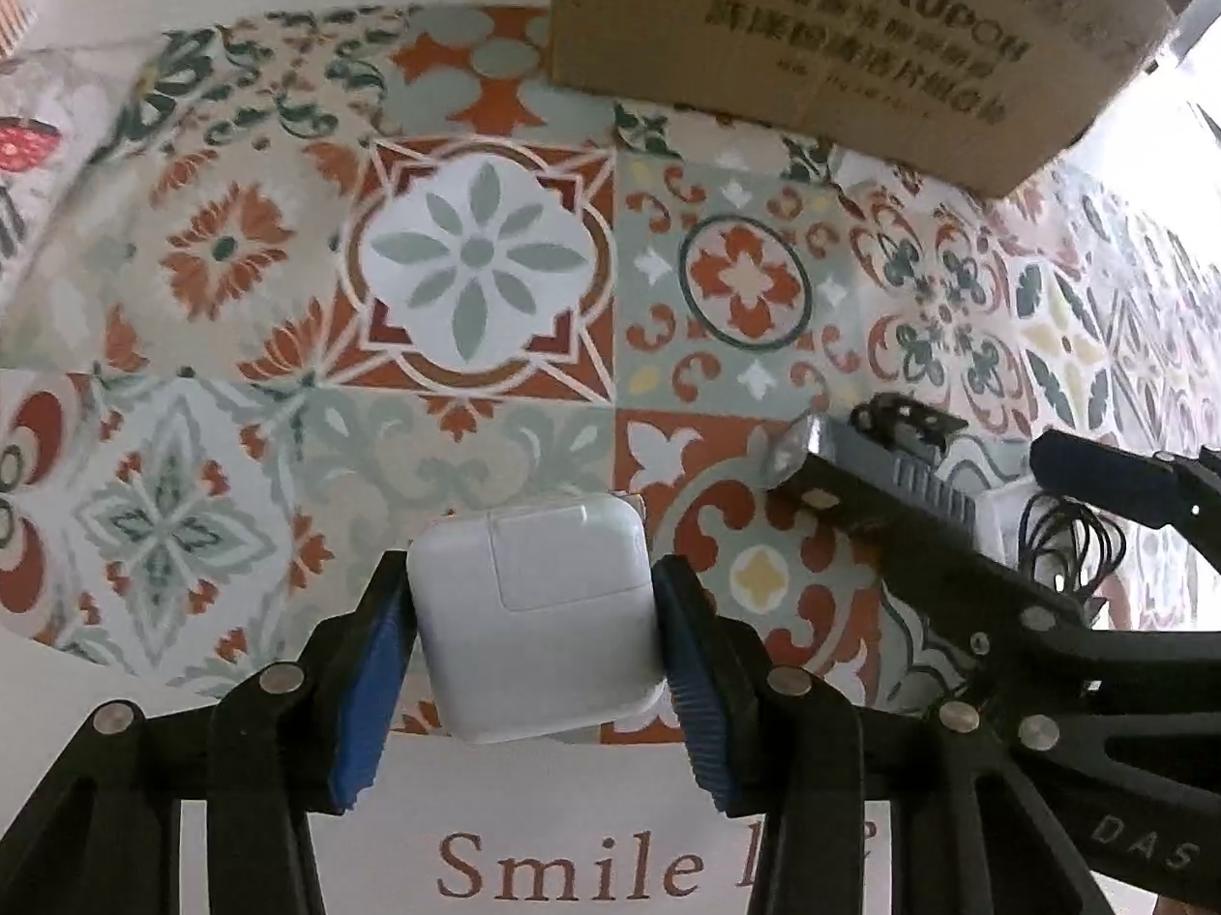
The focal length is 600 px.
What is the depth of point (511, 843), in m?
0.14
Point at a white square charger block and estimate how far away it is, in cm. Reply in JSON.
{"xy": [538, 624], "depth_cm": 9.8}
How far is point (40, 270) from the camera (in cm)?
18.3
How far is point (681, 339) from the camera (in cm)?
18.6
